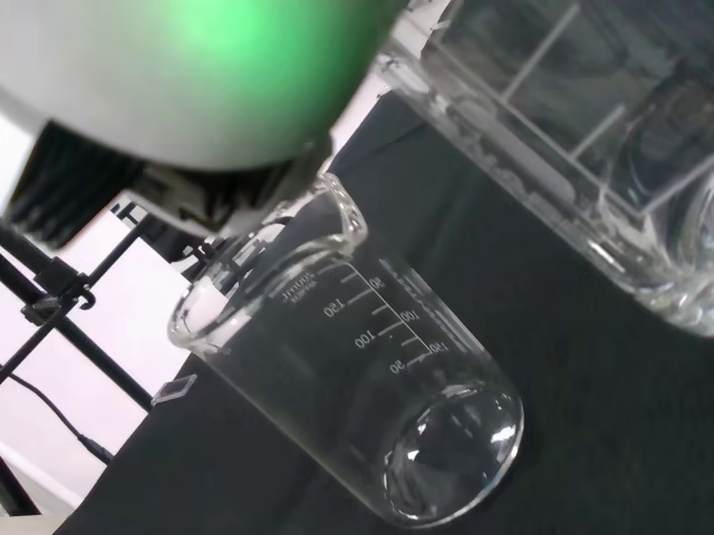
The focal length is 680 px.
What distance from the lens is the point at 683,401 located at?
0.594ft

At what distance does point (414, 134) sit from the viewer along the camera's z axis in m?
0.539

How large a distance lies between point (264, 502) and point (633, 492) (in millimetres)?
164

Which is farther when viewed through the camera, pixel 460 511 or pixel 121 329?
pixel 121 329

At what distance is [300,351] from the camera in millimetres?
183

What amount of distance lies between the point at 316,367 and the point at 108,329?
1.529 metres

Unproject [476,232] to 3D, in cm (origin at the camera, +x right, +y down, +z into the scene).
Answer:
(5.8, -1.8, 33.7)

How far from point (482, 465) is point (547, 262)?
9.6 centimetres

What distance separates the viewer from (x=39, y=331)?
0.640 m

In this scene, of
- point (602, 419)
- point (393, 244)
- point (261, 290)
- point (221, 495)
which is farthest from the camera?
point (393, 244)

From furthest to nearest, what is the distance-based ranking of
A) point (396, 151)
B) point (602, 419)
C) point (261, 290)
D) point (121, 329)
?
point (121, 329) → point (396, 151) → point (602, 419) → point (261, 290)

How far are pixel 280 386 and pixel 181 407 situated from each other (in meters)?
0.275

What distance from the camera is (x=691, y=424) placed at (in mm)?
174

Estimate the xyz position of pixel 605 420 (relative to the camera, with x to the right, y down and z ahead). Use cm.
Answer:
(6.9, 4.3, 19.4)

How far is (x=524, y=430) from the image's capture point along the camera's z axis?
8.38 inches

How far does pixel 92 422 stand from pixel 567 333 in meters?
1.611

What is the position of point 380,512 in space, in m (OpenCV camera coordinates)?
(0.007, 0.079, 0.222)

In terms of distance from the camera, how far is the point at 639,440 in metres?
0.181

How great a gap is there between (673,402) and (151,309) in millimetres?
1542

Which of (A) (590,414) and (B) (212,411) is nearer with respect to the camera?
(A) (590,414)

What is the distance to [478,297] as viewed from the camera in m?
0.290

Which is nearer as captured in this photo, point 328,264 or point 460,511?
point 328,264

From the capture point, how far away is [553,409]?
21.1 cm
